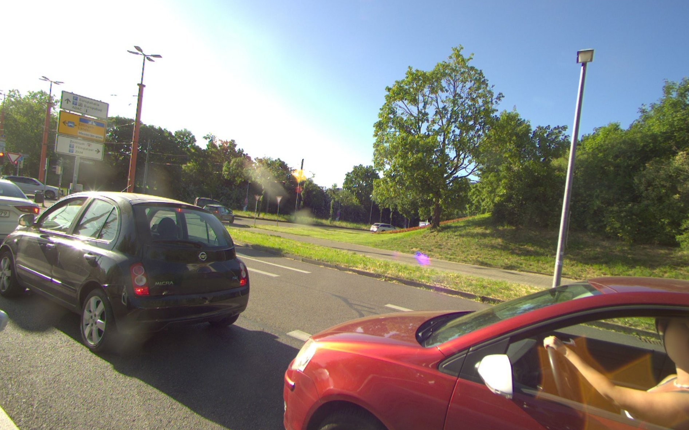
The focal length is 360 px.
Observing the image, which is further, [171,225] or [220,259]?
[171,225]

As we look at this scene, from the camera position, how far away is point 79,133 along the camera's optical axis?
20.2 meters

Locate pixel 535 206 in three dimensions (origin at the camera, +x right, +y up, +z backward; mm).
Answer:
(10420, 448, -19562)

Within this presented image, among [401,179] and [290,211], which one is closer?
[401,179]

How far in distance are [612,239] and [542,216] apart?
337 centimetres

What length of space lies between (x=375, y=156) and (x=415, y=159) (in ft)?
11.8

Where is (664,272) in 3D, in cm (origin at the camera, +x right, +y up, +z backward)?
(1255, -217, -1403)

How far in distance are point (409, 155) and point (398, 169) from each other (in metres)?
1.09

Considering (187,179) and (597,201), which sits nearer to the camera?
(597,201)

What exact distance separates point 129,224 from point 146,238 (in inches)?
8.6

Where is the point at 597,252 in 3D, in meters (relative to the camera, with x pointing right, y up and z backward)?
(11.46, -1.65, -16.23)

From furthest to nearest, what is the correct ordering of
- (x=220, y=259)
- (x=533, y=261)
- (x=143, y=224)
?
(x=533, y=261) > (x=220, y=259) > (x=143, y=224)

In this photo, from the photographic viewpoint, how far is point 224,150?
75374 mm

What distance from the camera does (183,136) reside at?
73.2 metres

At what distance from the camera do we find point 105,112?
21.0m

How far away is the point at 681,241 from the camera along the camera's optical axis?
1556 cm

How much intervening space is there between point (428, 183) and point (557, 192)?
7.18m

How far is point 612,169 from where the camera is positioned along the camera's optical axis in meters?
19.8

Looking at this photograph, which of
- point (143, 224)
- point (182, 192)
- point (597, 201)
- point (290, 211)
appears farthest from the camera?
point (290, 211)

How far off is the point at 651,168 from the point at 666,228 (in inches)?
157

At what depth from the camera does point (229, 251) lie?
165 inches

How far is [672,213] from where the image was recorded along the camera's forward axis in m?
15.5

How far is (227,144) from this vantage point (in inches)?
3148
